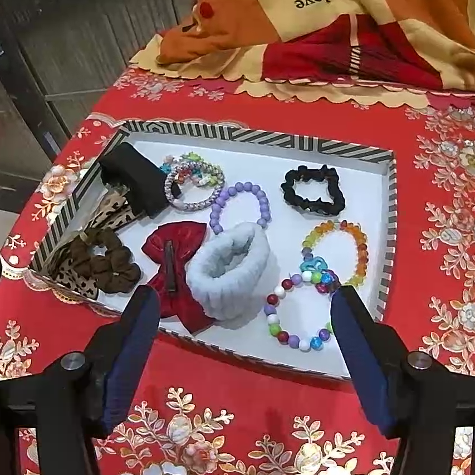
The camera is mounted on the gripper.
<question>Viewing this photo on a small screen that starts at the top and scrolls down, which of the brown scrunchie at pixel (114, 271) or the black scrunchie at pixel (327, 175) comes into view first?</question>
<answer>The black scrunchie</answer>
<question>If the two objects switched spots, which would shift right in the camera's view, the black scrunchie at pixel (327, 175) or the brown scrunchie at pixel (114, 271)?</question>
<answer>The brown scrunchie</answer>
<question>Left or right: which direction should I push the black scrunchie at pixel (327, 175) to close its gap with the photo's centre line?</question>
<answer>Left</answer>
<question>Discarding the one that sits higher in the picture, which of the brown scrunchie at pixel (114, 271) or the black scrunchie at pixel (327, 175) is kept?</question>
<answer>The brown scrunchie</answer>
